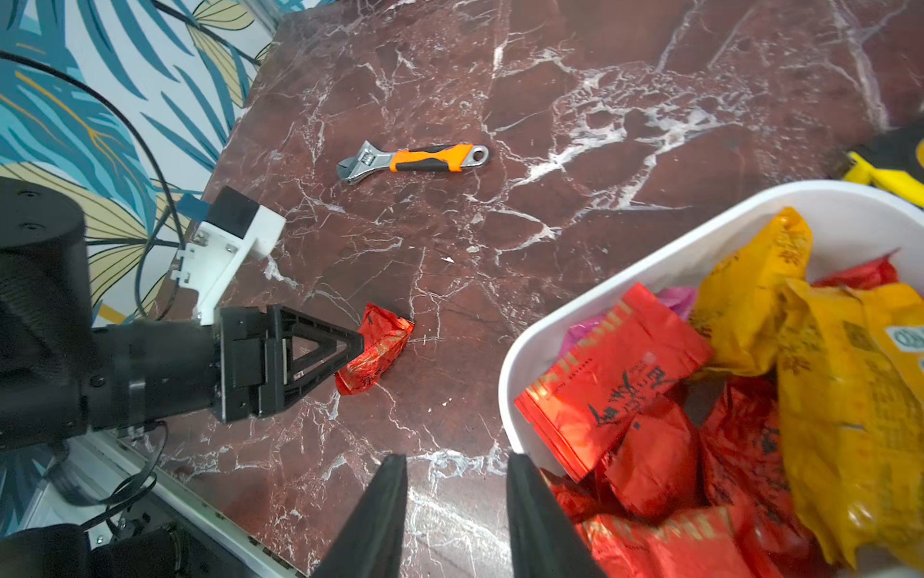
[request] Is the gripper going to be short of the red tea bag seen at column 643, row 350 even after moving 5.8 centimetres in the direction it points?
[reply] Yes.
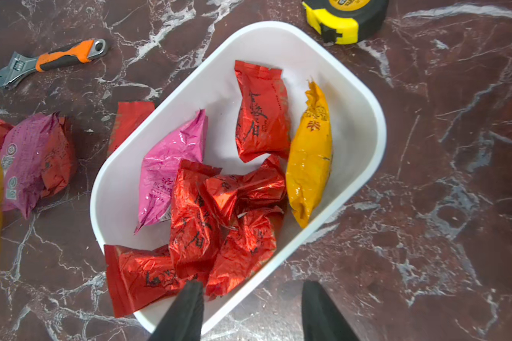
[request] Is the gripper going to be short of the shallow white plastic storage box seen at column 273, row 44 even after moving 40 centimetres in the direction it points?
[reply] No.
